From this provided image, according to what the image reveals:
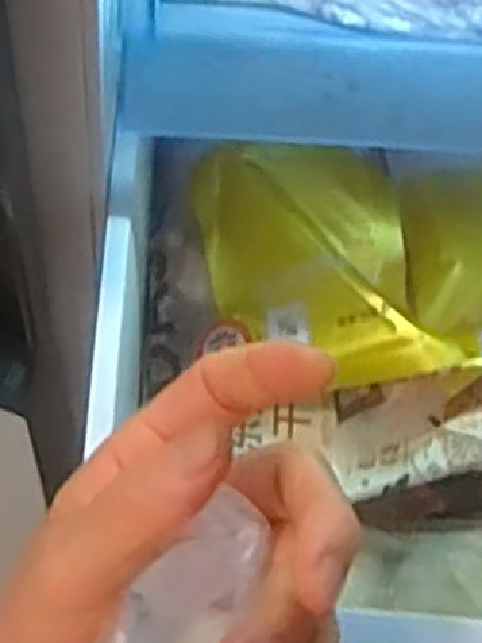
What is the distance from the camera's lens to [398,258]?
19.08 inches

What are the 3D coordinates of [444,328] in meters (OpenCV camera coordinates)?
(0.100, 0.002, 0.494)

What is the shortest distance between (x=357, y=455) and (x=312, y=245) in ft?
0.364

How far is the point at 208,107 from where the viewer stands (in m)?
0.387

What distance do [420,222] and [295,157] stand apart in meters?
0.076

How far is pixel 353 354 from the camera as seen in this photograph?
18.37 inches

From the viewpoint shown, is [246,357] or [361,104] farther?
[361,104]

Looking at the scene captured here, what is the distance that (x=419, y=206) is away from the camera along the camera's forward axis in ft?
1.715

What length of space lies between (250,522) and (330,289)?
8.20 inches

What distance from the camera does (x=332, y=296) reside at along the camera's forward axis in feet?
1.549

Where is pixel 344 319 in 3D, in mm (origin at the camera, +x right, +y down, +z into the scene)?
(49, -2, 469)

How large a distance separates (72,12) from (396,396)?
0.843ft

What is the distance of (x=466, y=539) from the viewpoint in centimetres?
48.2

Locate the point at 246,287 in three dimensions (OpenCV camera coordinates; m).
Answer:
(0.002, -0.019, 0.500)

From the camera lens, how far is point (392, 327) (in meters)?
0.458

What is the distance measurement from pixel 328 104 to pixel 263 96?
27mm

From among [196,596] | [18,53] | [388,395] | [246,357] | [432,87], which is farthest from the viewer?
[388,395]

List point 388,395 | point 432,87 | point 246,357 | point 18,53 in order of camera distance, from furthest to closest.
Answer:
point 388,395 → point 432,87 → point 18,53 → point 246,357

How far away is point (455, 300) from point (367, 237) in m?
0.054

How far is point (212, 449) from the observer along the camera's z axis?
0.845 feet

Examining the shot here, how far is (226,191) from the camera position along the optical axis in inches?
20.08

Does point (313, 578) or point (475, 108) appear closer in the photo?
point (313, 578)

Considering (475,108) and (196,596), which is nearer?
(196,596)
